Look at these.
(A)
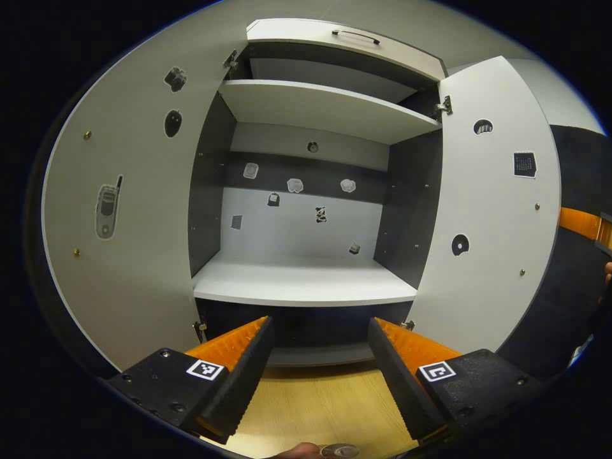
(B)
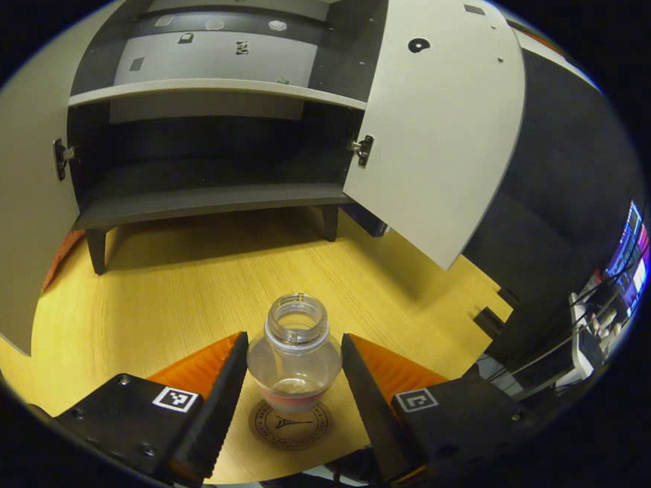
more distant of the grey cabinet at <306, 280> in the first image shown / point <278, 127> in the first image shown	point <278, 127> in the first image shown
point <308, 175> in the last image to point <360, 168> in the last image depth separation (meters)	0.084
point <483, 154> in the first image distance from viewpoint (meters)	0.220
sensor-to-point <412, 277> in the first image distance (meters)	0.390
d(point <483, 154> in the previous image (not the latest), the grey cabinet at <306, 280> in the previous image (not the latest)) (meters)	0.439
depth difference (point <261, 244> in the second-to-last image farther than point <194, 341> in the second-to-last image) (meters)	0.324
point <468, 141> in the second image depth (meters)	0.201
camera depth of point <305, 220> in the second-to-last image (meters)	0.596
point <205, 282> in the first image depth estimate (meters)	0.339
